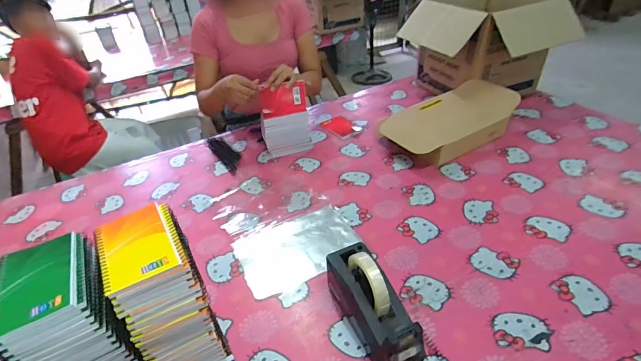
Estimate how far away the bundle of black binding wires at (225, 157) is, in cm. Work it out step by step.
Edges: (208, 138), (236, 170)
True size ≈ 13.4 cm
Size in pixels = √((236 − 208)² + (170 − 138)²) = 43 px
Focal length ≈ 360 px
Depth = focal length × true size / size in pixels = 360 × 13.4 / 43 = 112.2 cm
